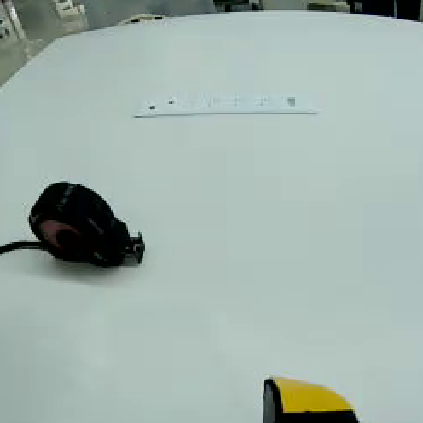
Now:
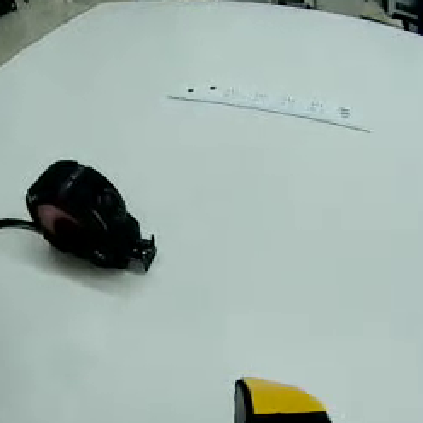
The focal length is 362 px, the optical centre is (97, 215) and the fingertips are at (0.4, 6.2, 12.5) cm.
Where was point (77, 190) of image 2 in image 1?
[72, 204]
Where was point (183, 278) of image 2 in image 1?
[175, 270]
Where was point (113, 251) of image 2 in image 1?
[109, 252]
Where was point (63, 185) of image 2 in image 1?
[60, 201]
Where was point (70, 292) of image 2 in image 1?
[77, 295]
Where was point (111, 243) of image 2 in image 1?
[106, 245]
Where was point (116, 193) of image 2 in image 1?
[104, 202]
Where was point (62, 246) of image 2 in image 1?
[65, 256]
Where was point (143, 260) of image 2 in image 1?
[135, 254]
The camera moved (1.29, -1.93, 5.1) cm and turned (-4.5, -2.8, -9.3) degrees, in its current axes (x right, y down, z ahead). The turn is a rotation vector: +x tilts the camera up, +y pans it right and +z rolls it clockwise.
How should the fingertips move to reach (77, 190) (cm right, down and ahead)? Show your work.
Same point in image 1: (72, 204)
Lens distortion: small
With the camera's turn undone = (72, 204) rotated by (4.5, 2.8, 9.3) degrees = (94, 173)
Disparity in x = 94 - 77 = 17 px
Pixels from centre = 94 - 97 = -3 px
Depth = (focal length · move right - pixels from centre · move ahead) / disparity = (362 · 1.29 - (-3) · 5.1) / 17 = (466.98 - (-15.3)) / 17 = 482.28 / 17 = 28.4 cm
Right of the camera = (x - centre x) · depth / focal length = (77 - 97) · 28.4 / 362 = -1.6 cm
Down from the camera = (y - centre y) · depth / focal length = (190 - 215) · 28.4 / 362 = -2.0 cm
Offset = (right, down, depth) - fingertips = (-1.6, -2.0, 28.4) - (0.4, 6.2, 12.5) = (-2.0, -8.2, 15.9) cm
Between the fingers? no
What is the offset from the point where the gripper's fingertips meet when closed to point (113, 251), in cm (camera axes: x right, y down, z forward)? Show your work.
Same point in image 1: (109, 252)
Lens distortion: small
With the camera's turn undone = (109, 252) rotated by (4.5, 2.8, 9.3) degrees = (123, 226)
Disparity in y = 226 - 251 = -25 px
Pixels from centre = 226 - 215 = 11 px
Depth = (focal length · move down - pixels from centre · move ahead) / disparity = (362 · (-1.93) - 11 · 5.1) / (-25) = (-698.66 - 56.1) / (-25) = -754.76 / (-25) = 30.2 cm
Right of the camera = (x - centre x) · depth / focal length = (113 - 97) · 30.2 / 362 = 1.3 cm
Down from the camera = (y - centre y) · depth / focal length = (251 - 215) · 30.2 / 362 = 3.0 cm
Offset = (right, down, depth) - fingertips = (1.3, 3.0, 30.2) - (0.4, 6.2, 12.5) = (0.9, -3.2, 17.7) cm
Between the fingers? no
